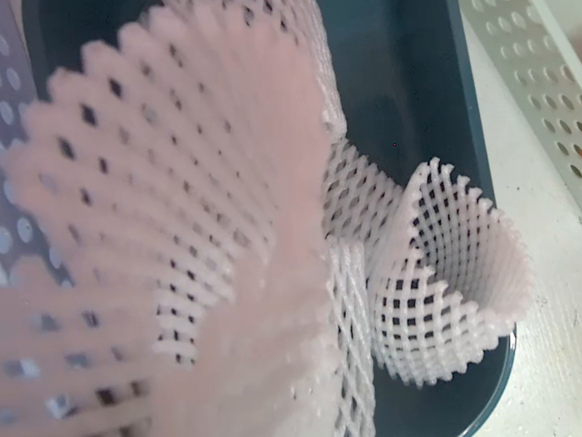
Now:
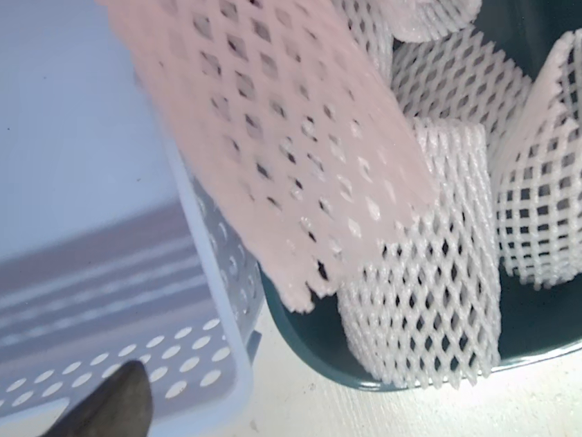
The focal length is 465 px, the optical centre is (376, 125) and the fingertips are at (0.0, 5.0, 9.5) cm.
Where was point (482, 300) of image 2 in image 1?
[357, 420]
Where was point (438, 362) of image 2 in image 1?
out of view
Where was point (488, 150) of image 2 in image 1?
[365, 260]
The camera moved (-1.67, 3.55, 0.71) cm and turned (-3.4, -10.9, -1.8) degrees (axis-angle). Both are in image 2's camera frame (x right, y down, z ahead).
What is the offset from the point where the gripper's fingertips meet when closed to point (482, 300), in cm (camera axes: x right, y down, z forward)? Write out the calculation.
In image 1: (357, 420)
Lens distortion: small, but non-square pixels can throw off triangulation
Estimated depth: about 17.7 cm
Right of the camera: about 4.0 cm
Down from the camera: about 6.2 cm
From the fingertips = (right, down, depth) - fingertips = (4.0, 6.2, 17.7) - (0.0, 5.0, 9.5) = (4.0, 1.2, 8.2) cm
Between the fingers? no
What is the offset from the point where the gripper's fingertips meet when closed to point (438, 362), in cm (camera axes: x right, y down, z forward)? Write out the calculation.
In image 1: out of view, so can't triangulate
Estimated depth: about 17.8 cm
Right of the camera: about 2.4 cm
Down from the camera: about 8.5 cm
From the fingertips = (right, down, depth) - fingertips = (2.4, 8.5, 17.8) - (0.0, 5.0, 9.5) = (2.4, 3.5, 8.3) cm
Between the fingers? no
